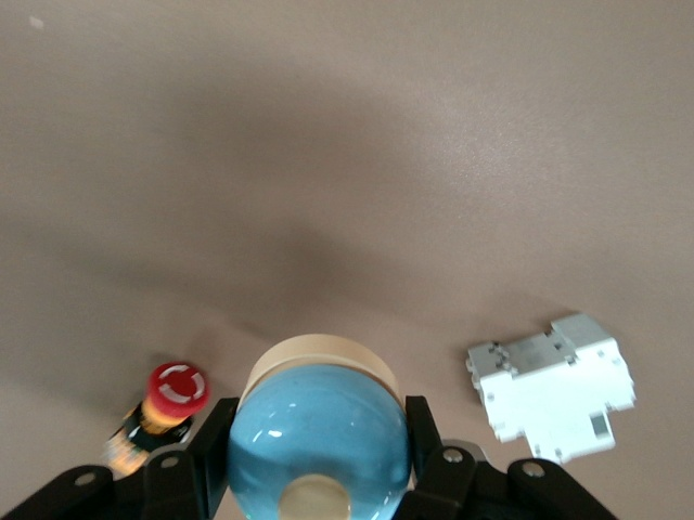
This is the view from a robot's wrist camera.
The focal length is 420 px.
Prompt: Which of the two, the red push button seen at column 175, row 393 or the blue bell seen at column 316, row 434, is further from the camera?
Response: It's the red push button.

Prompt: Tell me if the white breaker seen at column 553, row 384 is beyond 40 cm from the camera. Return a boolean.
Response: false

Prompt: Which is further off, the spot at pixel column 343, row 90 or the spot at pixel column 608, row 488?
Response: The spot at pixel column 608, row 488 is further away.

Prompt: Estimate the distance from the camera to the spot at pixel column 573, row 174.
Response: Its depth is about 22.0 cm.

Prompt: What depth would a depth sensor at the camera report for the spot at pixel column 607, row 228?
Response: Depth: 22.6 cm.

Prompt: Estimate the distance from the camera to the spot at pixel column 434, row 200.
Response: Roughly 23.0 cm from the viewpoint.

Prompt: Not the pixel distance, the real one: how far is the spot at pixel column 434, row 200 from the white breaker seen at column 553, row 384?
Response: They're about 11.6 cm apart.

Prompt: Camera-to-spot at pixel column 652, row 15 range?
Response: Around 19.6 cm.

